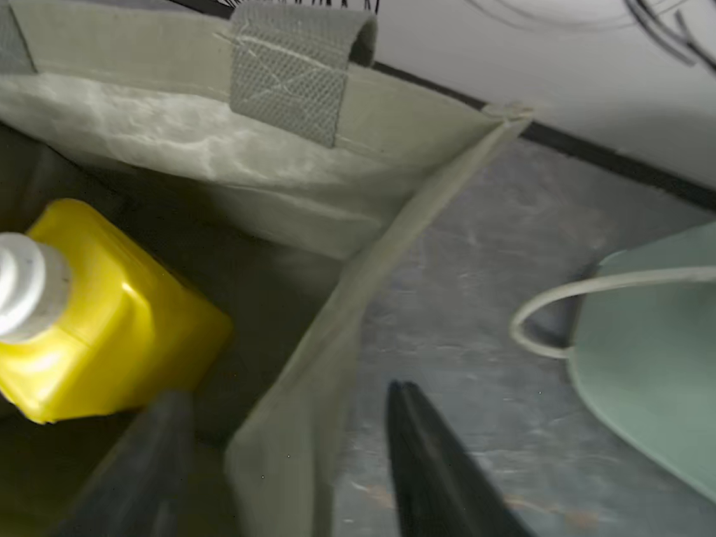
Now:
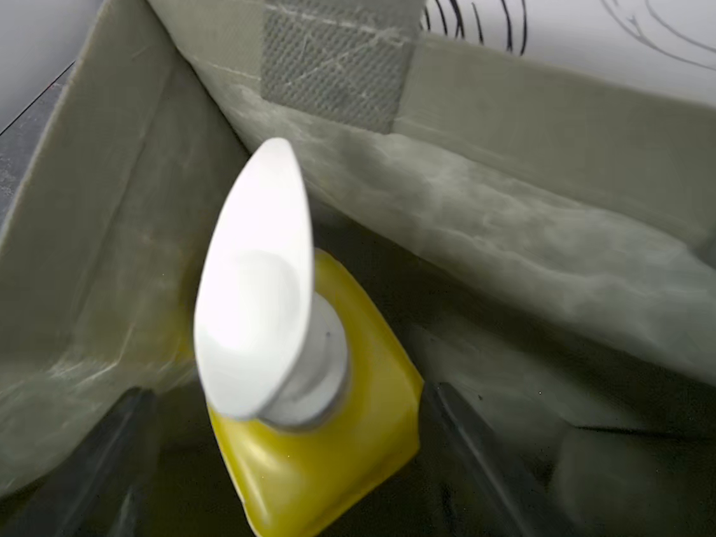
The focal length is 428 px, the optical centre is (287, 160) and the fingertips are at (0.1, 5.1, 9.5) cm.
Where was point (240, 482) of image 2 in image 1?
[5, 388]
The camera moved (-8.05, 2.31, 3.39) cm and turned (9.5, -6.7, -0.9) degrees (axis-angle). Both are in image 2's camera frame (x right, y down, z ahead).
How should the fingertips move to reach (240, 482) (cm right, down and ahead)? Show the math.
Same point in image 1: (5, 388)
Lens distortion: small
Without the rotation = (5, 388) rotated by (-9.5, 6.7, 0.9) degrees = (43, 463)
Shift in x = 43 - 240 = -197 px
Pixels from centre = 43 - 287 = -244 px
Depth = (focal length · move right - pixels from centre · move ahead) / shift = (428 · (-8.05) - (-244) · 3.39) / (-197) = (-3445.4 - (-827.16)) / (-197) = -2618.24 / (-197) = 13.3 cm
Right of the camera ≈ -1.4 cm
Down from the camera ≈ 9.3 cm
From the fingertips = (right, down, depth) - fingertips = (-1.4, 9.3, 13.3) - (0.1, 5.1, 9.5) = (-1.5, 4.2, 3.8) cm
Between the fingers? no
